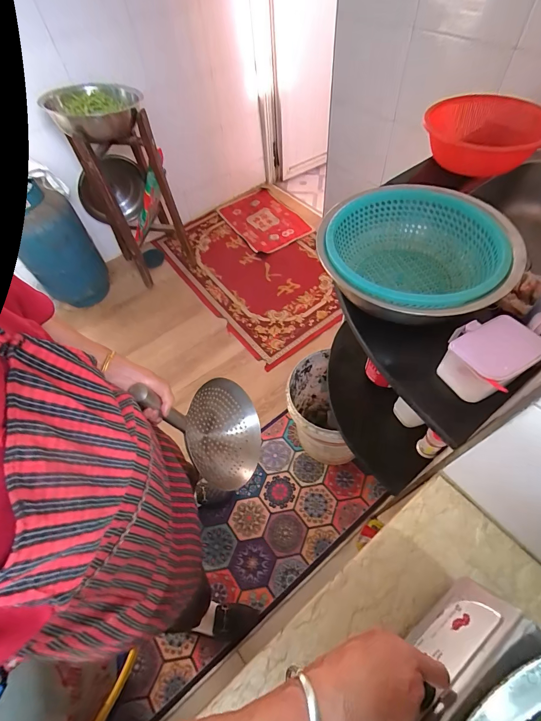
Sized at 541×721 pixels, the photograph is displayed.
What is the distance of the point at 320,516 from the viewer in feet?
3.710

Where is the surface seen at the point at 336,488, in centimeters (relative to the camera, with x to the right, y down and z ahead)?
(23.4, 45.5, 117.8)

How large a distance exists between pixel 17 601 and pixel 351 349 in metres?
0.923

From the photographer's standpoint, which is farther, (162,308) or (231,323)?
(162,308)

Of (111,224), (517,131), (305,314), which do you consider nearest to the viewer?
(517,131)

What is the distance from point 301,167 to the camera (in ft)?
7.422

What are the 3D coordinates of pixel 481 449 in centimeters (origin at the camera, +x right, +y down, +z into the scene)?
(27.8, 11.7, 43.9)

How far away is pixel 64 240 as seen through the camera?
1508 millimetres

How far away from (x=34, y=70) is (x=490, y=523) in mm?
2105

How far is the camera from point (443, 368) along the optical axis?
53.7 centimetres

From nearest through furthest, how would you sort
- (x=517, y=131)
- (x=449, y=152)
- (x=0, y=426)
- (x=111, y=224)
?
(x=0, y=426), (x=449, y=152), (x=517, y=131), (x=111, y=224)

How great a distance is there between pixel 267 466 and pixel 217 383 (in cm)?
51.5

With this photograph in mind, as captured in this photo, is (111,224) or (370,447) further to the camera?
(111,224)

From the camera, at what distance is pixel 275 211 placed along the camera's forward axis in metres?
2.115

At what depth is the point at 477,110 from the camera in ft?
3.017

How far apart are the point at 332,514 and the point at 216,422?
0.547 m

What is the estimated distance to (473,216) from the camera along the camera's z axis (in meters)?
0.626

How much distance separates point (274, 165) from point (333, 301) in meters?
1.145

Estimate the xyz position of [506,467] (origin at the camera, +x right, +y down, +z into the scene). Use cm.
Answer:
(30.1, 13.7, 42.4)

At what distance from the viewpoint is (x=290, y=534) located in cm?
111.4

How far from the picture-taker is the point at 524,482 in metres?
0.415

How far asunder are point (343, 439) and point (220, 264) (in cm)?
140.3

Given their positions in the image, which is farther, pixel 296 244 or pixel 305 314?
pixel 296 244
